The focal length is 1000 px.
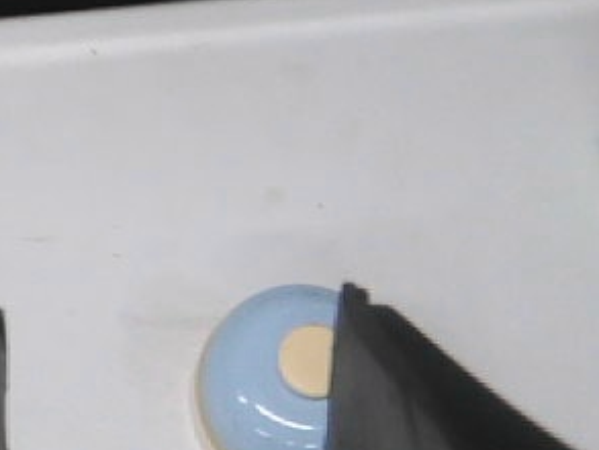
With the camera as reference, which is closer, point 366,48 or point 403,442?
point 403,442

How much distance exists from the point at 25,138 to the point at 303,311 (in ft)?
0.397

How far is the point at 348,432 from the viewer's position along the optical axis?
0.386 feet

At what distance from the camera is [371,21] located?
1.233 feet

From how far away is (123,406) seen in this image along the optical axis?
307mm

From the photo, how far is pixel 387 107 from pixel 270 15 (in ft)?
0.185

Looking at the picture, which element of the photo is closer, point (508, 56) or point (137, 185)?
point (137, 185)

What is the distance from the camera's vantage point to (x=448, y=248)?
34.1 cm

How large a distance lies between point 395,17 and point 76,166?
132 mm

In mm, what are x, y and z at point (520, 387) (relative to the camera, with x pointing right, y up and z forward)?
(66, -49, 325)

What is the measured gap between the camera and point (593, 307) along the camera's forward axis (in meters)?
0.338

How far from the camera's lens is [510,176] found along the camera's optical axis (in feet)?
1.163

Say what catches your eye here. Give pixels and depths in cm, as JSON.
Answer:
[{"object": "bell", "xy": [268, 389], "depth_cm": 28.0}]

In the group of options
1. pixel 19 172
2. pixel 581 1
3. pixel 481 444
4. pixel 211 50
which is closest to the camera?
pixel 481 444

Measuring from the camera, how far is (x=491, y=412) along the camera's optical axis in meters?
0.096

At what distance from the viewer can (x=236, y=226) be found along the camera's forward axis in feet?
1.102

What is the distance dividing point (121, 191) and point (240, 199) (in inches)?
1.59

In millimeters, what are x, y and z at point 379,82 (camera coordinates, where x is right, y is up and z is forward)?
(29, 51, 365)
